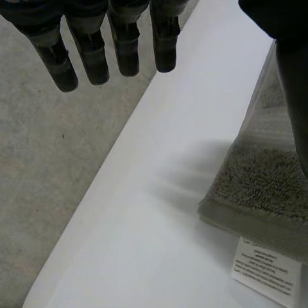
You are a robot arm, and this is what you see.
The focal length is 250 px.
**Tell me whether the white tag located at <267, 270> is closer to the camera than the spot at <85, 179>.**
yes

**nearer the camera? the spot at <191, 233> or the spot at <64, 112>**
the spot at <191, 233>

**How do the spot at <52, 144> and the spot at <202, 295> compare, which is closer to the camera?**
the spot at <202, 295>

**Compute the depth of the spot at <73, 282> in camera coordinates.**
36.0 centimeters

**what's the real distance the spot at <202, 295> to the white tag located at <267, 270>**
5.8 centimeters

